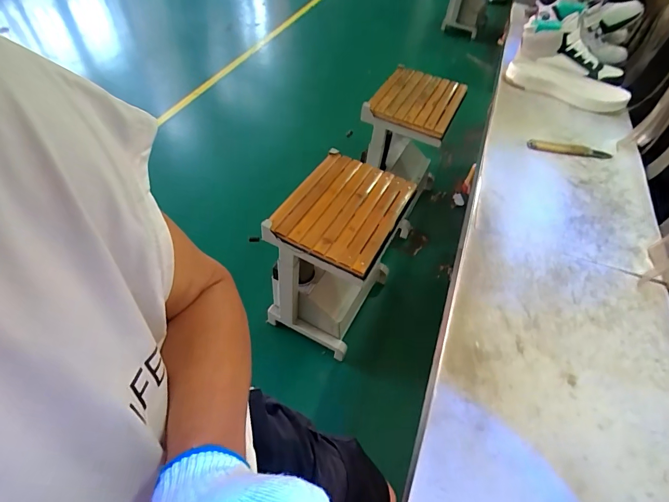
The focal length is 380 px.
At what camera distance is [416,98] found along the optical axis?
1.313 m

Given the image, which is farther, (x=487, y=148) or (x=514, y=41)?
(x=514, y=41)

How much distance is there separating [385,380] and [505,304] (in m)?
0.764

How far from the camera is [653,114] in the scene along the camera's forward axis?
778 millimetres

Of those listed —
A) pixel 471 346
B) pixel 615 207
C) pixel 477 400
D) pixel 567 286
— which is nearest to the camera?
pixel 477 400

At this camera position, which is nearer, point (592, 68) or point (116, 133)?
point (116, 133)

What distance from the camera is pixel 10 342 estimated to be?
189mm

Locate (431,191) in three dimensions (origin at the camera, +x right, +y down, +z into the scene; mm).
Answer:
(481, -295, 1887)

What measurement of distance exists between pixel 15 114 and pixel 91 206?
6.0 cm

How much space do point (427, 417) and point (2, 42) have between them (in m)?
0.468

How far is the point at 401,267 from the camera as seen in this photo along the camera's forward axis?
1513 millimetres

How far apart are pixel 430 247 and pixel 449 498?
1.248 m

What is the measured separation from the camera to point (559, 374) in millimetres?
474

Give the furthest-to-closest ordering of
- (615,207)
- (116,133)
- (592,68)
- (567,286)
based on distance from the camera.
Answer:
(592,68), (615,207), (567,286), (116,133)

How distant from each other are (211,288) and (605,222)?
0.659 metres

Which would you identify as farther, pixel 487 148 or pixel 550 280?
pixel 487 148

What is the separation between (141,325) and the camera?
10.83 inches

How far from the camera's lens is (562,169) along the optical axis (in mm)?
743

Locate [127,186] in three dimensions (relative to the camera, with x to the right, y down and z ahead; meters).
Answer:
(-0.145, -0.045, 0.266)

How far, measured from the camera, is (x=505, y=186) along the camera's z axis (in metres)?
0.690

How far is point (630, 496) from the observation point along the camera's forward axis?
1.299ft

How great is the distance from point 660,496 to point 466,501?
20.8cm

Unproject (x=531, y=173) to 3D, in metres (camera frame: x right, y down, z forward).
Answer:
(0.375, -0.148, 0.724)
